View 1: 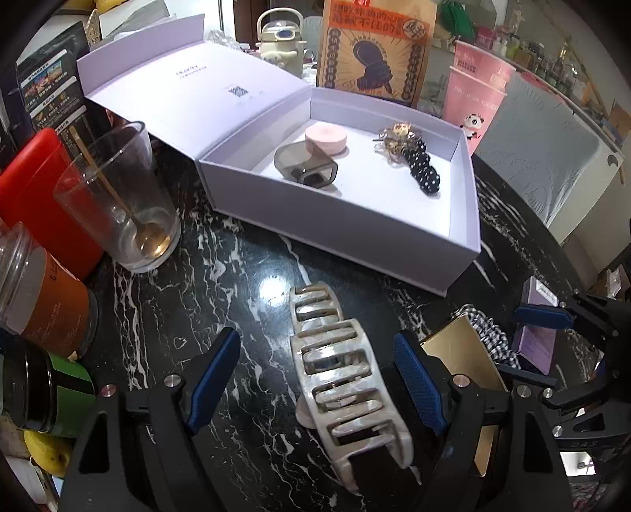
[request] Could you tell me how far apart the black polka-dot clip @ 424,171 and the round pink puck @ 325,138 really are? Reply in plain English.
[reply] About 4.6 inches.
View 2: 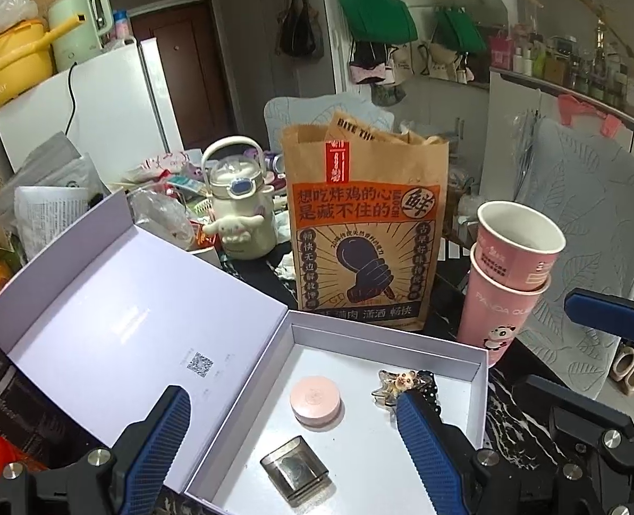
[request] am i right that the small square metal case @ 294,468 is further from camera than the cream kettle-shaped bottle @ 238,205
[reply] no
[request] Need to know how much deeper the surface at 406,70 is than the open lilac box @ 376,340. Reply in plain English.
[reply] Close to 59.4 inches.
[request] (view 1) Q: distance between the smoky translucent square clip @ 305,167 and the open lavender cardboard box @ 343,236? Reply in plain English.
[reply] ~2.9 inches
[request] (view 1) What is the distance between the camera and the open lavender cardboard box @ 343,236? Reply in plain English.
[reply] About 6.8 inches from the camera.
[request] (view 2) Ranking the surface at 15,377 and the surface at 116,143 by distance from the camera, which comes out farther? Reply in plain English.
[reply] The surface at 116,143 is further away.
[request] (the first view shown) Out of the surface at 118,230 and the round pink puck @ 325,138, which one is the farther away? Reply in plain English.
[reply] The round pink puck @ 325,138 sits farther back.
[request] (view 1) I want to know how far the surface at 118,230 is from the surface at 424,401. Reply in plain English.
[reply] 8.0 inches
